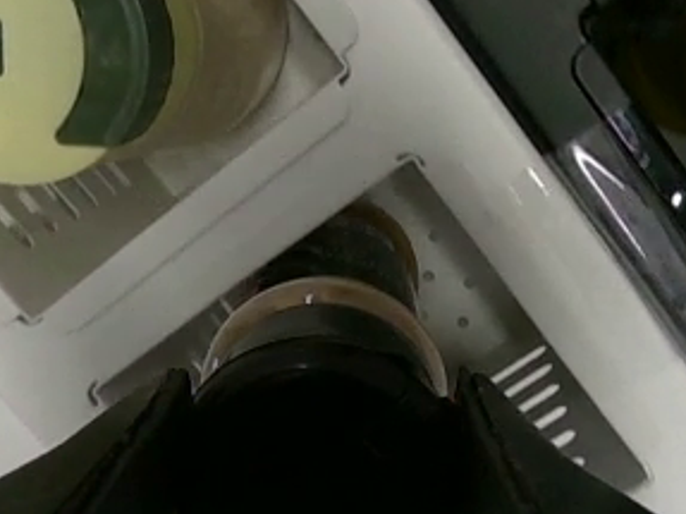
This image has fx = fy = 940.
<question>Along the viewing direction, how far away is the surface at <474, 355> in inches? Tell me briefly.</question>
<answer>Somewhere near 10.9 inches.</answer>
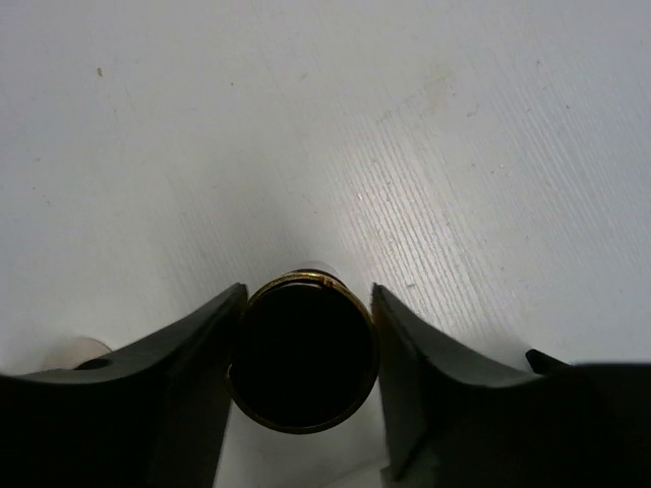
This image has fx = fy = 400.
<question>Along the viewing direction, how far away is the surface at <328, 19> in inches? Tell me briefly.</question>
<answer>Somewhere near 11.3 inches.</answer>
